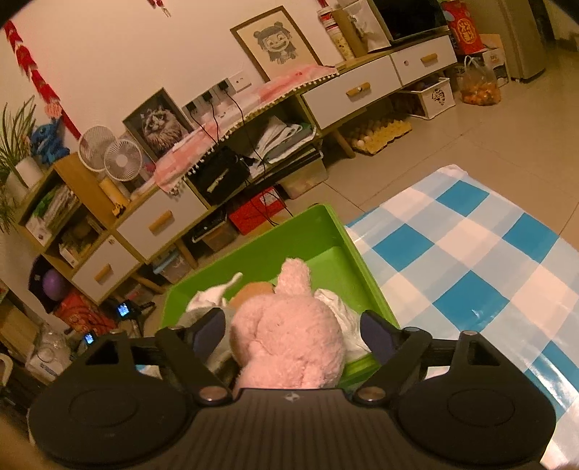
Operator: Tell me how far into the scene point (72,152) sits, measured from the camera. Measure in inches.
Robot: Depth: 35.0 inches.
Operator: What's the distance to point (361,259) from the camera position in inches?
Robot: The depth is 8.7 inches.
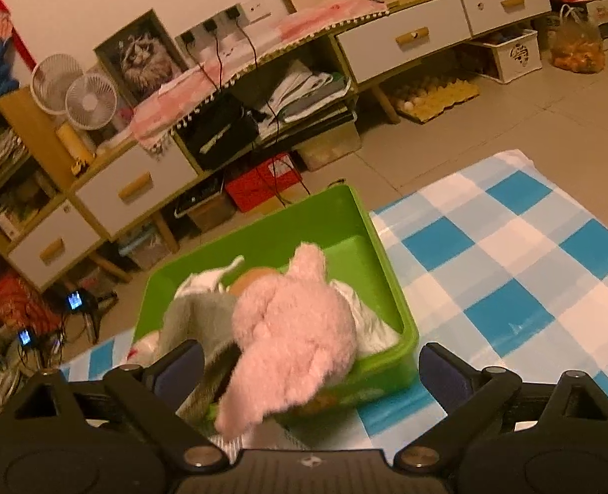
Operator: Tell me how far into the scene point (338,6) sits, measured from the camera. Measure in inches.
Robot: Depth: 37.6 inches.
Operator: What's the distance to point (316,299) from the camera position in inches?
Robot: The depth is 8.0 inches.
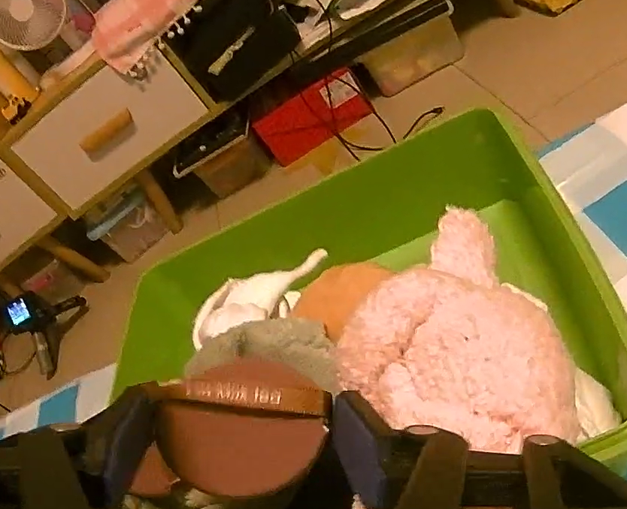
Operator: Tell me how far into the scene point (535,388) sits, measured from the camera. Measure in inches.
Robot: Depth: 5.1 inches.
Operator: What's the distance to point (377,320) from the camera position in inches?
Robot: The depth is 6.3 inches.
